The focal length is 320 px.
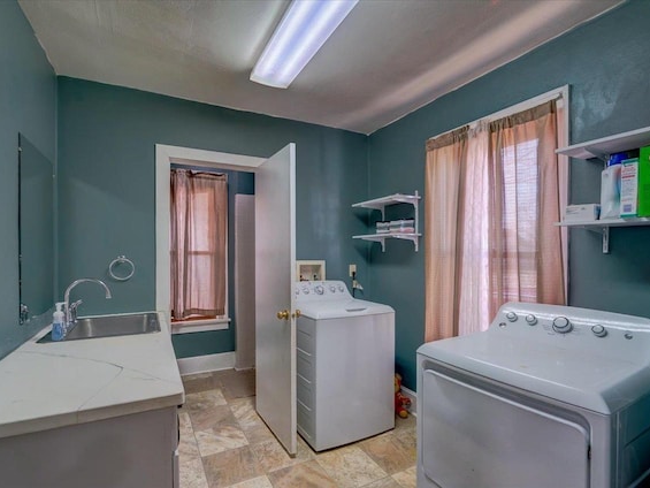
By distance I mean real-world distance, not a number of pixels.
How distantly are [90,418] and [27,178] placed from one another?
4.25ft

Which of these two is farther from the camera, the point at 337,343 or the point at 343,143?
the point at 343,143

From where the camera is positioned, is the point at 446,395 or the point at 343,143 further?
the point at 343,143

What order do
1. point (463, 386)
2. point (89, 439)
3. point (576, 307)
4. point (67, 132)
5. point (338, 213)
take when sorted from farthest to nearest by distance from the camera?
point (338, 213) > point (67, 132) > point (576, 307) > point (463, 386) > point (89, 439)

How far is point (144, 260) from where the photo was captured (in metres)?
2.30

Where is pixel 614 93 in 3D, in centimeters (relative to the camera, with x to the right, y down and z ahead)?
(138, -72, 161)

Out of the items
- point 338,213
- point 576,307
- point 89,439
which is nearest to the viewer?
point 89,439

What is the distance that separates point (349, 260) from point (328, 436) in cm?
151

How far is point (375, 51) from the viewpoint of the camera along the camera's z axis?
1.89m

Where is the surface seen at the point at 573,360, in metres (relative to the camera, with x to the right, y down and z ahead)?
(0.97, 0.46, 1.31)

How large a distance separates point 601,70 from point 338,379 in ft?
7.32

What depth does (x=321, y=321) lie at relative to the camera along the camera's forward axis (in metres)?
2.11

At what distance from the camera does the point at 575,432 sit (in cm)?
104

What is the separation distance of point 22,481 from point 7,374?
0.44 meters

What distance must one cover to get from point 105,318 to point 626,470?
2.68 meters

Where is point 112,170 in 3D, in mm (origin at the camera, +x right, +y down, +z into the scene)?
(-1532, -525, 2221)

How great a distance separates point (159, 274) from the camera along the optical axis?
2.34 meters

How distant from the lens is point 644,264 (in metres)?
1.51

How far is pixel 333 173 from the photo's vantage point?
310 centimetres

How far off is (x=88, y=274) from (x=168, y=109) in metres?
1.35

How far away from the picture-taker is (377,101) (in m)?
2.57

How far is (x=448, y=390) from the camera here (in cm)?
142

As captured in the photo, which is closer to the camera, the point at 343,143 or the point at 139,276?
the point at 139,276
